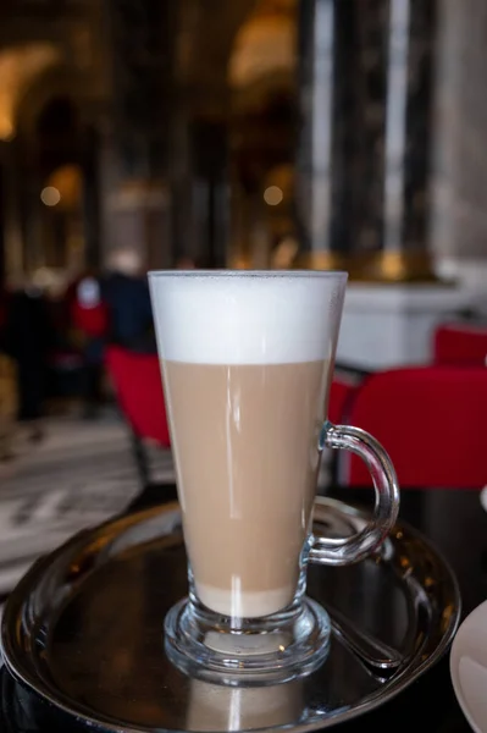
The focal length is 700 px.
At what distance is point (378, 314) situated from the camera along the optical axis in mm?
3264

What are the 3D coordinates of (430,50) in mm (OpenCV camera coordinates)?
(858, -1449, 3229)

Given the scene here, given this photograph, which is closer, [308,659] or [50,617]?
[308,659]

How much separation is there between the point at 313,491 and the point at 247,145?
50.4ft

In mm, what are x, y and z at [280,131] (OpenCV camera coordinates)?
(746, -4785, 14312)

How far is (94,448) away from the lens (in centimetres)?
365

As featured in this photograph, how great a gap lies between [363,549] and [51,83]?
10.9 meters

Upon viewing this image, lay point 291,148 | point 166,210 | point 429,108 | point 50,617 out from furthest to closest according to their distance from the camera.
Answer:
point 291,148
point 166,210
point 429,108
point 50,617

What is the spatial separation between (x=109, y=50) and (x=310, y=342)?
8.36 m

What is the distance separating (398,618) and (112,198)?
789 cm

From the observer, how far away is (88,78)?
8.85m

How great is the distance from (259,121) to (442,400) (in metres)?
14.0

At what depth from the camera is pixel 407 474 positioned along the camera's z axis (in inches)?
47.8

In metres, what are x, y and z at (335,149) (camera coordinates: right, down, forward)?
(0.46, -1.10, 3.56)

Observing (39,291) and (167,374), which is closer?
(167,374)

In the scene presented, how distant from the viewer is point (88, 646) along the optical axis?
16.5 inches

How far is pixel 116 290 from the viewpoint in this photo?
4.37m

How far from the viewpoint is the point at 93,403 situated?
15.5ft

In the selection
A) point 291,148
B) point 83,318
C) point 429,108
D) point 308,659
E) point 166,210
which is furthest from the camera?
point 291,148

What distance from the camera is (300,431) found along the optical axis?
0.42 metres

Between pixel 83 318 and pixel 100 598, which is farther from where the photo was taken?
pixel 83 318

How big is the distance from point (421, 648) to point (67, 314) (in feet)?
17.0

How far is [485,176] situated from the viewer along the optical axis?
3.82 meters
